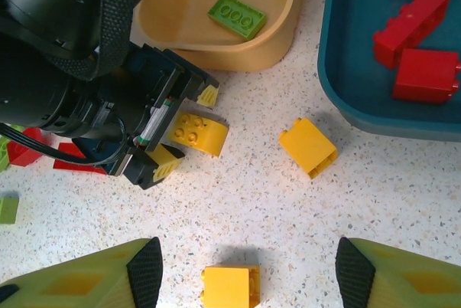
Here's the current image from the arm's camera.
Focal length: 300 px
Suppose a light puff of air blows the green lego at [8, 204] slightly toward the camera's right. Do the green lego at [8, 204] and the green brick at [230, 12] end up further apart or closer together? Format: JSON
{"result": "closer together"}
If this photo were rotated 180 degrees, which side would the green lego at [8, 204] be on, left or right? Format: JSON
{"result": "right"}
